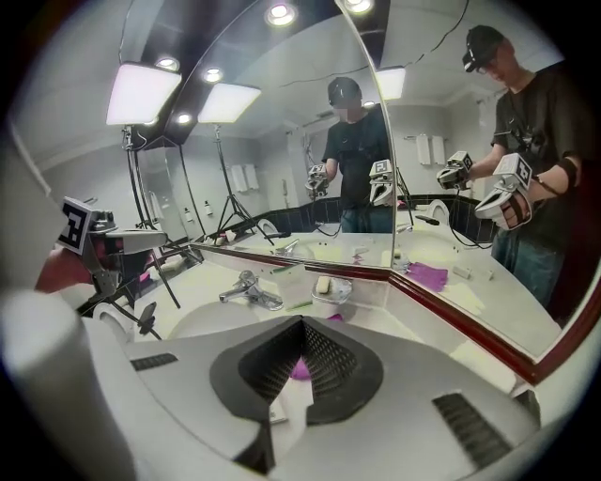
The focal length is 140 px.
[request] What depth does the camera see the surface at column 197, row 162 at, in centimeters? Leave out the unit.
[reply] 127.9
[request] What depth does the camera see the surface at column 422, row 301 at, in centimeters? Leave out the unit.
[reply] 22.4
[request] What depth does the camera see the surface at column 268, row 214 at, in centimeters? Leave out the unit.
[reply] 227.7
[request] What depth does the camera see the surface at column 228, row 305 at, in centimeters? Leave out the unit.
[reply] 49.6
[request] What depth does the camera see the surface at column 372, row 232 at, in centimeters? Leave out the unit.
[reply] 88.6
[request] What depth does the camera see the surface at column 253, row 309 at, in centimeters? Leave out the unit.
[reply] 45.9
